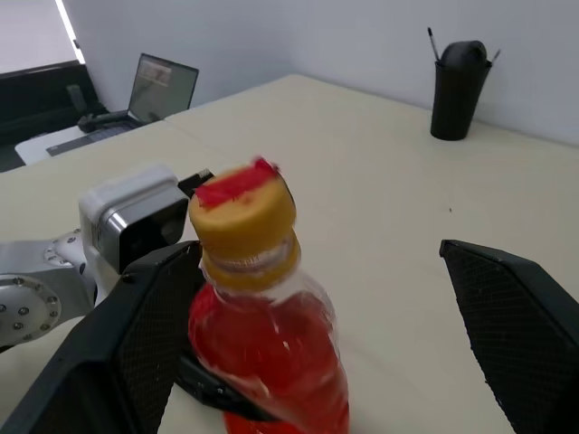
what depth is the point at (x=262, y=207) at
Its depth is about 95 millimeters.
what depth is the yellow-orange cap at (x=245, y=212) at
Its depth is about 94 millimeters.
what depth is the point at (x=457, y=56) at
Its depth is about 521 millimeters.
